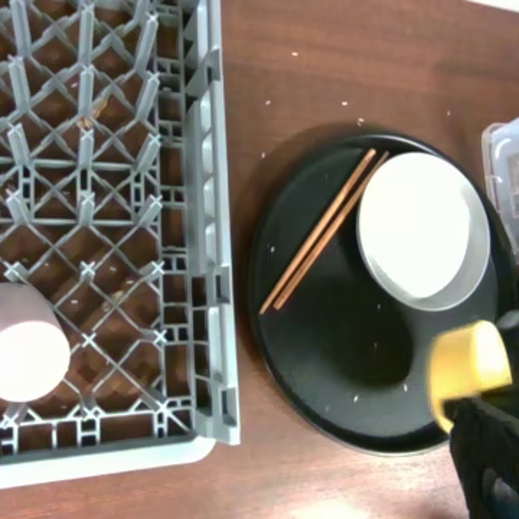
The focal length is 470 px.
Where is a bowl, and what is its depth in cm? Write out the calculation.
Location: (421, 225)
Edge pixels: (423, 153), (423, 310)
Apparent size = 310 - 153 = 157 px
Actual size: about 18.6 cm
Distance from the camera = focal length * actual size / apparent size = 470 * 18.6 / 157 = 55.7 cm
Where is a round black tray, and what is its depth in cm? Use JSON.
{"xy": [345, 339], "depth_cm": 51.4}
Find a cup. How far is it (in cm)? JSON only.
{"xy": [12, 340], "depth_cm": 30.9}
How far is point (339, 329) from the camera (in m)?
0.513
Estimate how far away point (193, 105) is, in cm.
43.7
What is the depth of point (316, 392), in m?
0.494
